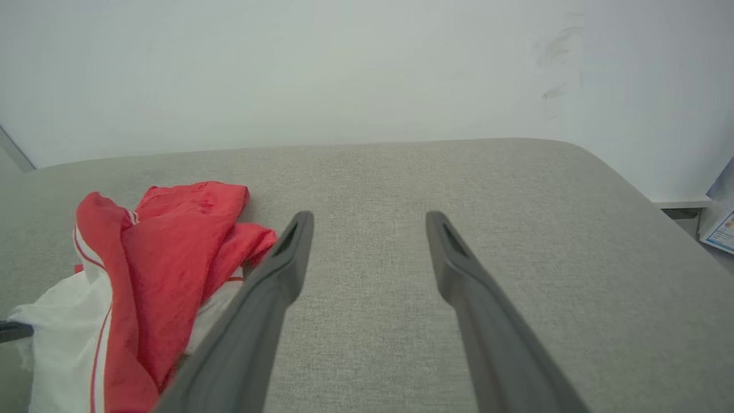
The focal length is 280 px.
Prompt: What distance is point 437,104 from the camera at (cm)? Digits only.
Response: 60.0

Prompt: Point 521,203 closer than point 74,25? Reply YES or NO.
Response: YES

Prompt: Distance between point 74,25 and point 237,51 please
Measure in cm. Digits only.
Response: 35.8

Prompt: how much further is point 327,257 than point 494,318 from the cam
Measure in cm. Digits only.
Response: 19.8

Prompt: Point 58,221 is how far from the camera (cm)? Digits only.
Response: 34.9

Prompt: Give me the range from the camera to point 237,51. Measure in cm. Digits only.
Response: 56.3

